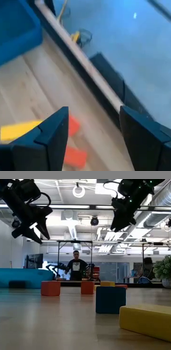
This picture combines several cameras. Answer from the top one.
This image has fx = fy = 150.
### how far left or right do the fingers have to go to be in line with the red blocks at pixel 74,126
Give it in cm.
left by 2.5 cm

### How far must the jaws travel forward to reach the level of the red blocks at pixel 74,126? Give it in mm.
about 174 mm

